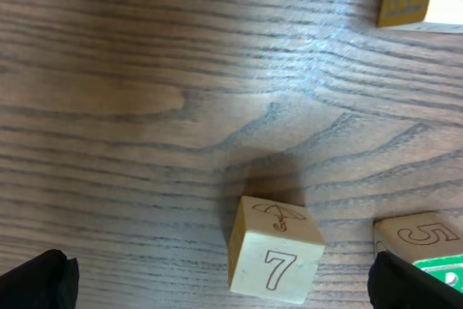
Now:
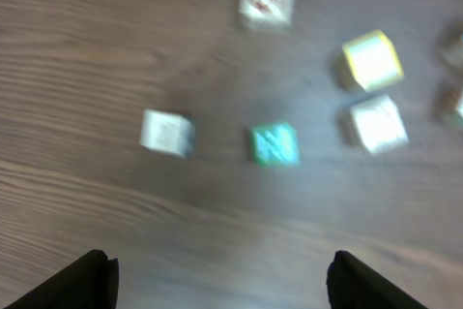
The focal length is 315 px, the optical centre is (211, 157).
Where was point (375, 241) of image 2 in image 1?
out of view
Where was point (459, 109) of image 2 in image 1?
out of view
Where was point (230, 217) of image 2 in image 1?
out of view
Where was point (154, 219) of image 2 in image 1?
out of view
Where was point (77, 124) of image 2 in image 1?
[37, 225]
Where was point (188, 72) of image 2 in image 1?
[252, 123]
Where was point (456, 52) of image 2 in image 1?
out of view
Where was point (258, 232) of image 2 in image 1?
out of view
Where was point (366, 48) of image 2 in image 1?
out of view
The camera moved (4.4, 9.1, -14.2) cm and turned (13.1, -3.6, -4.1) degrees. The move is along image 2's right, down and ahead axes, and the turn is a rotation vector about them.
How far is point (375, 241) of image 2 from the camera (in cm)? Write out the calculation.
Same point in image 1: out of view, so can't triangulate
Depth by eye ≈ 26.6 cm
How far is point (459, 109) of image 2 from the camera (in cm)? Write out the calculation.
Same point in image 1: out of view, so can't triangulate
Depth by eye ≈ 22.1 cm
